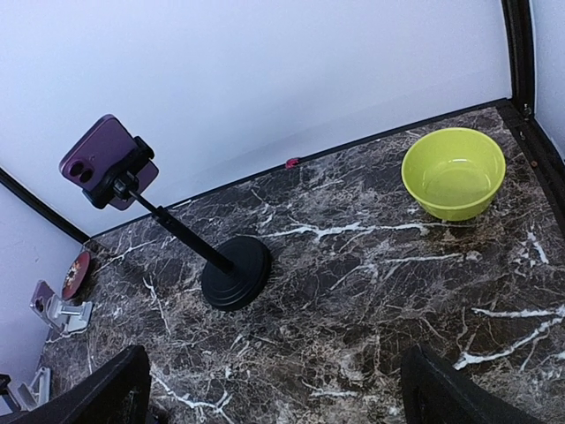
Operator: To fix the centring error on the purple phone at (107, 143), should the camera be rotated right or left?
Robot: left
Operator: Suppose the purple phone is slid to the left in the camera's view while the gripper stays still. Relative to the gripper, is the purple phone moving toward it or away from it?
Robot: away from it
